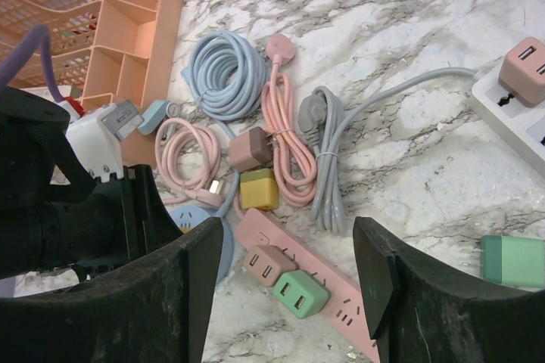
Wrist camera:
Reading the image from its top edge downward, does the green plug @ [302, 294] come before the brown adapter @ [250, 150]?
(1) no (2) yes

(1) no

To slide the brown adapter @ [250, 150] toward the green adapter @ [514, 255], which way do I push it, right or left, from the camera's view?
(1) left (2) right

(2) right

With x increasing rightward, is the step dx from the green adapter @ [514, 255] to the image centre positive?
(1) no (2) yes

(1) no

Suppose the pink power strip is slid to the right in the camera's view while the gripper stays still. Relative to the gripper, is the pink power strip moving toward it or away from it?
(1) toward it (2) away from it

(1) toward it

If y increases upward from the bottom of the image, is the y of the green plug minus the y of the pink power strip negative or positive?
(1) negative (2) positive

(1) negative

Suppose the brown adapter @ [250, 150] stays put and the gripper edges right from the camera's view. Does the gap between them shrink?
(1) yes (2) no

(2) no

